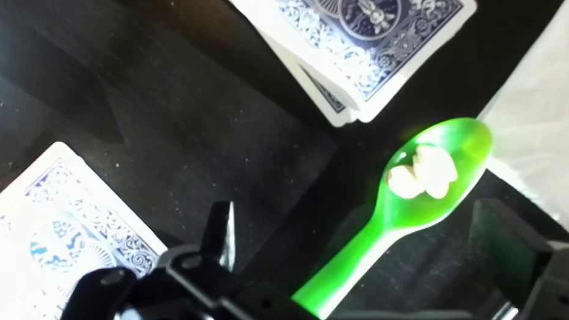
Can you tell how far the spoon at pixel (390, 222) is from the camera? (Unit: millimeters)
179 millimeters
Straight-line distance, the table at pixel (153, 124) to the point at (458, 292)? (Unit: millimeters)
148 millimeters
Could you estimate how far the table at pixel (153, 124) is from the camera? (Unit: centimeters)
18.0 centimeters
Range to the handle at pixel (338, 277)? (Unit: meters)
0.180 meters
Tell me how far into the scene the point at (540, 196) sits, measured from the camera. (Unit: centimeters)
19.2 centimeters
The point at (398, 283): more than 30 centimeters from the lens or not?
no
